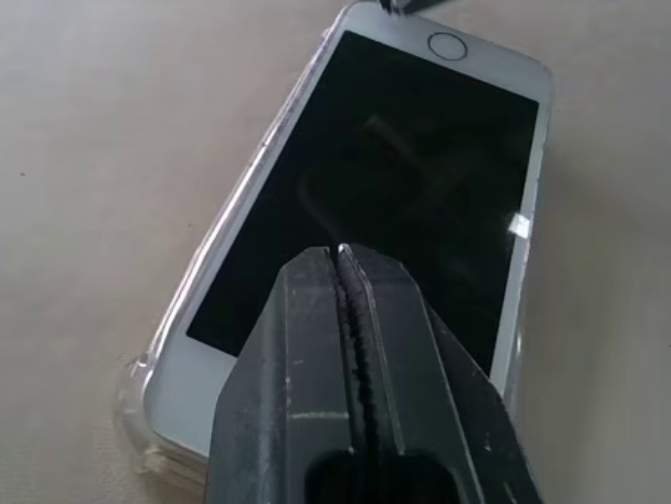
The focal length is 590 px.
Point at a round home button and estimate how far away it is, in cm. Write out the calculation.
Position in the image: (450, 46)
Opposite edges: (429, 45), (466, 45)
Size in pixels = 466 - 429 = 37 px
Actual size ≈ 1.0 cm
Depth = focal length · actual size / size in pixels = 590 · 1.0 / 37 = 15.9 cm
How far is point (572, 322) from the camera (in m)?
0.12
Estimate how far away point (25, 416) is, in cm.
9.6
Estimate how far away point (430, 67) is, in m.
0.15
